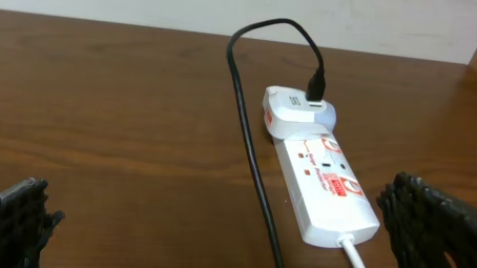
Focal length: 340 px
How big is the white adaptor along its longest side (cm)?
16.4 cm
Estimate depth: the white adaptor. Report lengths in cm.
27.0 cm
